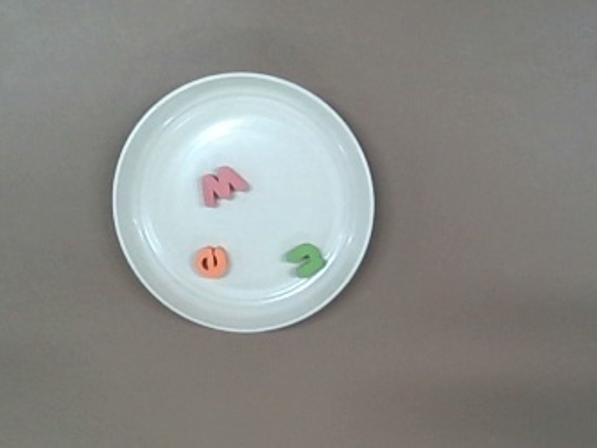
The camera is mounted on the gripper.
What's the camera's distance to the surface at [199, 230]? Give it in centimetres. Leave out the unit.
55.5

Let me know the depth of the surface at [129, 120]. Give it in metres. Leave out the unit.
0.553

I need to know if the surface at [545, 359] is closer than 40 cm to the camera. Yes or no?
no

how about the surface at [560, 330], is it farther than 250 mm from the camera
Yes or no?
yes

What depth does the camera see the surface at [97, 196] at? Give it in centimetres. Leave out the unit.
56.1

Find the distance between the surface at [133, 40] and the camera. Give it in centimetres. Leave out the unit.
54.5

